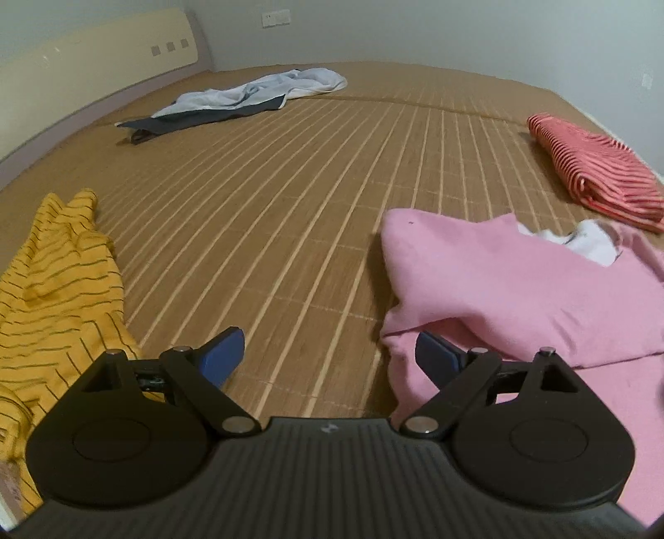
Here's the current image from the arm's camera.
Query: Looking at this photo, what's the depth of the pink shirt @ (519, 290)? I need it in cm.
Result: 18.8 cm or so.
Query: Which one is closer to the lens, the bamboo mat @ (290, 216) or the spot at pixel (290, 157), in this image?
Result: The closer one is the bamboo mat @ (290, 216).
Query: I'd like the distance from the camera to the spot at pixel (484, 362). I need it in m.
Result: 0.089 m from the camera.
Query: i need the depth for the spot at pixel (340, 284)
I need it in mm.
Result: About 227 mm from the camera.
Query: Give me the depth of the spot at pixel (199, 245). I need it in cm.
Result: I'd estimate 27.0 cm.
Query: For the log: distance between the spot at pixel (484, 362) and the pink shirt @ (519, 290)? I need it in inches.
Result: Looks like 5.1 in.
